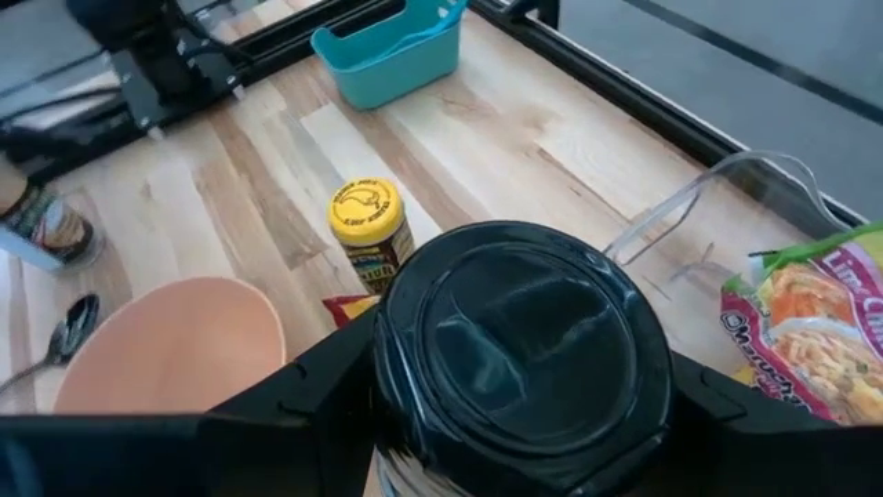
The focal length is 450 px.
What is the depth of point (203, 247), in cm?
42.4
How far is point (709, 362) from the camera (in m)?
0.310
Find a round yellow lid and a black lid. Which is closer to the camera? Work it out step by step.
Round yellow lid: at (366, 209), depth ≈ 28.3 cm
Black lid: at (522, 354), depth ≈ 6.0 cm
Compare the depths: 6.0 < 28.3
Closer: black lid
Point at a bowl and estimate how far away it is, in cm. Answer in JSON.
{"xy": [188, 344], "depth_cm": 33.0}
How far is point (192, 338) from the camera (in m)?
0.328
